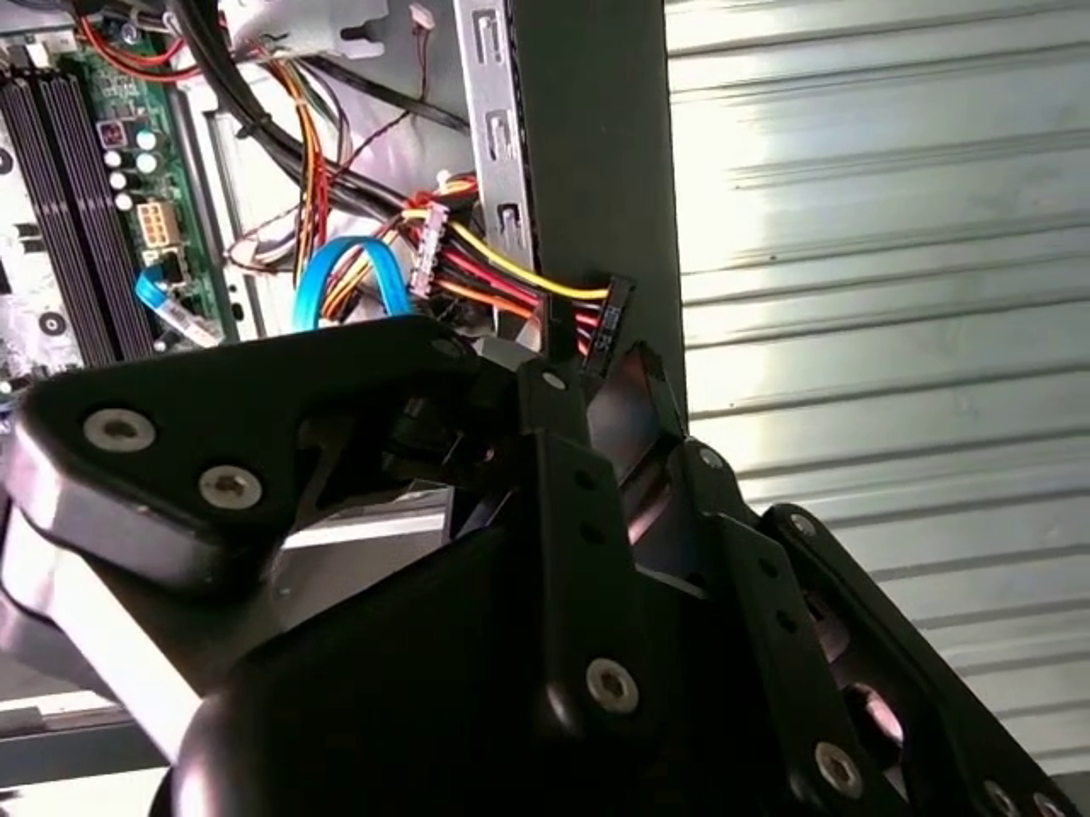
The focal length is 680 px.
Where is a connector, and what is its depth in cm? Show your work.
Location: (157, 217)
Edge pixels: (153, 202), (163, 245)
Size in pixels = √((163 - 153)² + (245 - 202)²) = 44 px
Real size ≈ 1.9 cm
Depth = focal length · real size / size in pixels = 680 · 1.9 / 44 = 29.4 cm
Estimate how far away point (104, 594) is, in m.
0.065
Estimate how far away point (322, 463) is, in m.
0.095
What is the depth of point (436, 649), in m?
0.069
